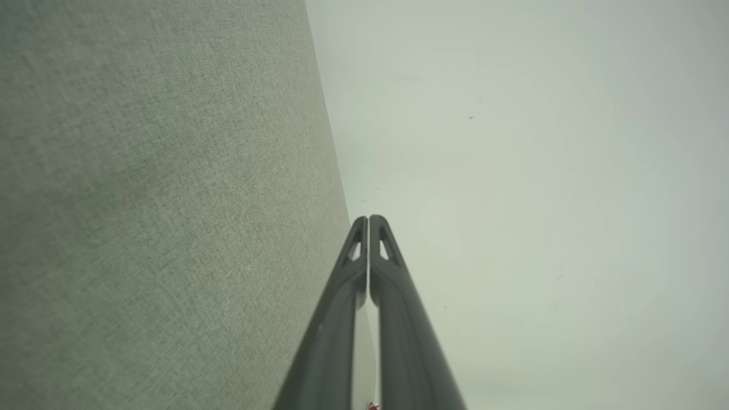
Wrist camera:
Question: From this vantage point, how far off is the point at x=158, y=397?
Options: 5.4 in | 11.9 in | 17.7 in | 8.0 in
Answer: 5.4 in

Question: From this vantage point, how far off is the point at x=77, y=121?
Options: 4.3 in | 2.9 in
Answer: 4.3 in

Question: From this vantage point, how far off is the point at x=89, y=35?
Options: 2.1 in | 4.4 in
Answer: 4.4 in

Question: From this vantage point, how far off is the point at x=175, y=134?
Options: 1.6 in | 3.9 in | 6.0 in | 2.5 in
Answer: 6.0 in

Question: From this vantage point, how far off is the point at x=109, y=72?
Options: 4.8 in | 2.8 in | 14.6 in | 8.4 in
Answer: 4.8 in

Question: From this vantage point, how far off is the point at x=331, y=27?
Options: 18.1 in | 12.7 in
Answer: 18.1 in

